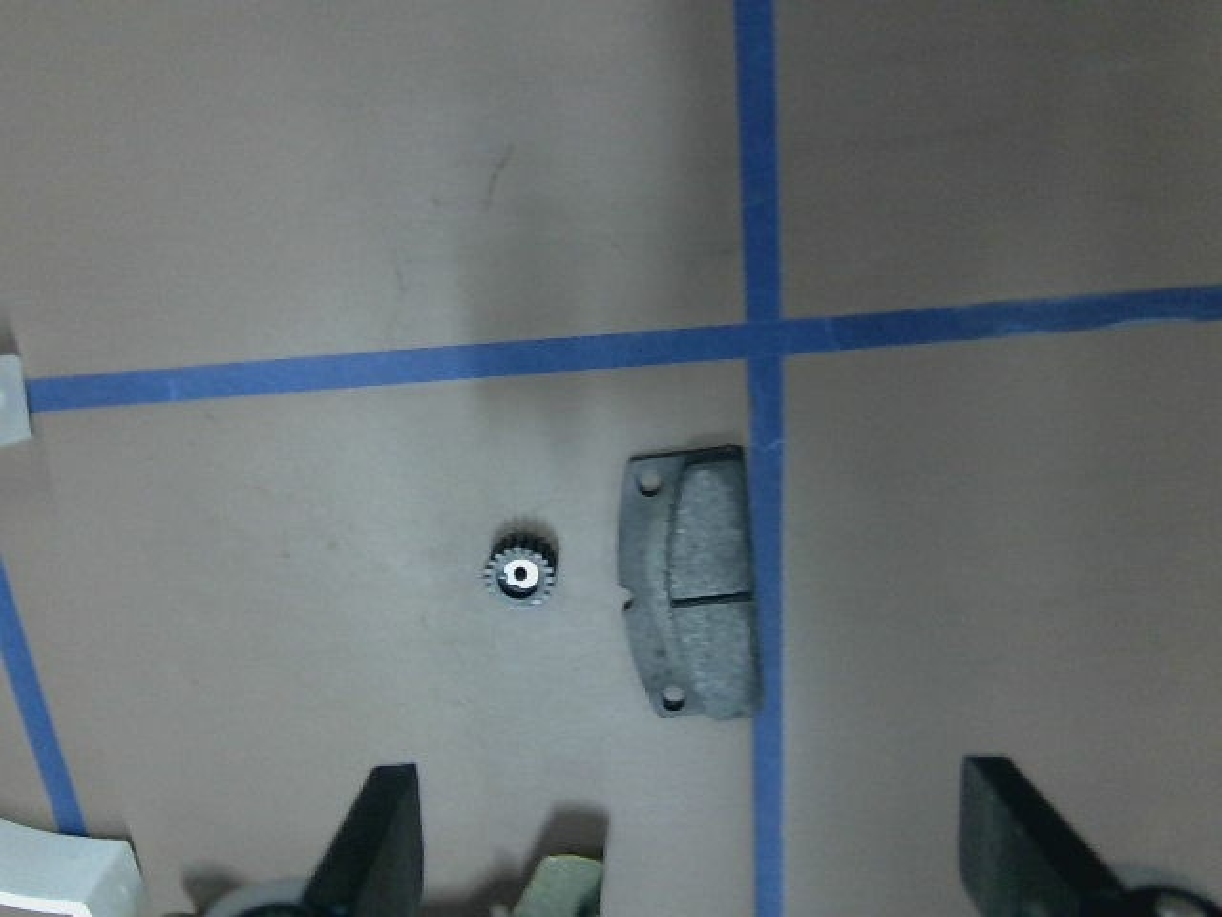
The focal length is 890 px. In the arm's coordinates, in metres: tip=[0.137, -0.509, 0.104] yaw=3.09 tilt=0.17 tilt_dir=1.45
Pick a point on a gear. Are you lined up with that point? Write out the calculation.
Gear: at (520, 572)
Going straight down, the gripper lands at: (663, 556)
Offset right in the picture: about -0.044 m
Offset up in the picture: about -0.006 m
Picture right, in the arm's axes = (cos(yaw), sin(yaw)) = (cos(3.09), sin(3.09)) = (-0.999, 0.052)
Picture up, in the arm's axes = (-sin(yaw), cos(yaw)) = (-0.052, -0.999)
Move = offset right * picture right + offset up * picture up = -0.044 * (-0.999, 0.052) + (-0.006) * (-0.052, -0.999) = (0.044, 0.004) m
Goal = tip + move = (0.137, -0.509) + (0.044, 0.004) = (0.181, -0.505) m
Length of the move = sqrt(0.044^2 + 0.004^2) = 0.044 m
Lined up (within 0.02 m)? 0.044 >= 0.02, so no
